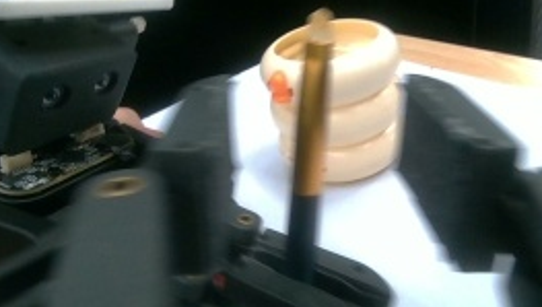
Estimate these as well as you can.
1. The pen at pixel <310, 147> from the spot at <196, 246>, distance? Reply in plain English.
The direct distance between the pen at pixel <310, 147> and the spot at <196, 246> works out to 38 mm.
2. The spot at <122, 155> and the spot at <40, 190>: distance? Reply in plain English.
The segment joining the spot at <122, 155> and the spot at <40, 190> has a length of 31 mm.
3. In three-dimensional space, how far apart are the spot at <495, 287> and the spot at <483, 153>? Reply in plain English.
The spot at <495, 287> and the spot at <483, 153> are 198 mm apart.
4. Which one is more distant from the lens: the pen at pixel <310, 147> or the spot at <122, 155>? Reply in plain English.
Looking at the pen at pixel <310, 147> and the spot at <122, 155>, the one further back is the spot at <122, 155>.
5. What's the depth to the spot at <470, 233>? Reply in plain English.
From the lens, the spot at <470, 233> is about 78 mm away.
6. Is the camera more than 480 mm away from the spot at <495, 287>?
Nope
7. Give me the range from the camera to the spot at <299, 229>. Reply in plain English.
The spot at <299, 229> lies at roughly 112 mm from the camera.
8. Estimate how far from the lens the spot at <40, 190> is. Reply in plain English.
The range from the camera to the spot at <40, 190> is 129 mm.
